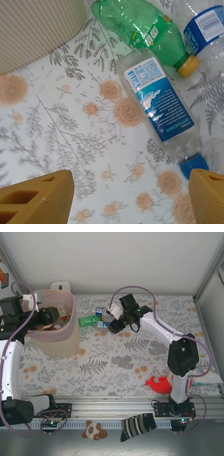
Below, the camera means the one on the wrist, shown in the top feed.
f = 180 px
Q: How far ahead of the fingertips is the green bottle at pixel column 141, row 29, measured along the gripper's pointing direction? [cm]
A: Something like 17.4 centimetres.
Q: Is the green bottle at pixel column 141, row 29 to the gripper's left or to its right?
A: The green bottle at pixel column 141, row 29? right.
